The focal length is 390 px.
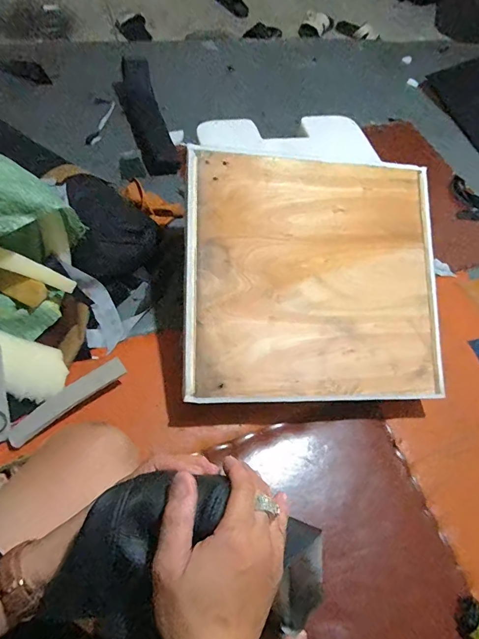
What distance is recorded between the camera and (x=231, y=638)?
0.263m

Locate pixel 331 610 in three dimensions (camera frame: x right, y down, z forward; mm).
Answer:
(157, 497, 662)

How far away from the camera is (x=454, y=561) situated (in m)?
0.720

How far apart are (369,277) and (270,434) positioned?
393 millimetres

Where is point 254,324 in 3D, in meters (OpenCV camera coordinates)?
(0.030, 0.009, 0.771)

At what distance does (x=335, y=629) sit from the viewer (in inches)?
25.59

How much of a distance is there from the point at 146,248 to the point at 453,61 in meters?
1.750

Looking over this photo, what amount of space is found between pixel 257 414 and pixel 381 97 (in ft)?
4.931

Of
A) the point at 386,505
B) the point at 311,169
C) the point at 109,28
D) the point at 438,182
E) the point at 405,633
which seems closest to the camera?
the point at 405,633

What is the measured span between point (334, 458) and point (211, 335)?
1.168 ft

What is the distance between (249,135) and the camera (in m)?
1.130

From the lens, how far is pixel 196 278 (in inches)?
29.99

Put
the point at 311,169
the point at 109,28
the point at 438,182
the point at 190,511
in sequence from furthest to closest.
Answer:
the point at 109,28 → the point at 438,182 → the point at 311,169 → the point at 190,511

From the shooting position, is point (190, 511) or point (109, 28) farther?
point (109, 28)

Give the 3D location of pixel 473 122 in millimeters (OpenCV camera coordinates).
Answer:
(955, -804, 1585)

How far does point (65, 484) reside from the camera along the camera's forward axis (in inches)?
18.66

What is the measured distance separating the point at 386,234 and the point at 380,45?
1.625 meters

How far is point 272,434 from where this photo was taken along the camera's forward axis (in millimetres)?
816

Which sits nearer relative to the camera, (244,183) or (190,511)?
(190,511)

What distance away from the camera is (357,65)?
5.861 feet

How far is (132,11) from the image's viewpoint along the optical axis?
66.69 inches

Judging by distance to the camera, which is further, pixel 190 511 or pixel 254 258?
pixel 254 258

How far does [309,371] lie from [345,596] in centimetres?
39.1
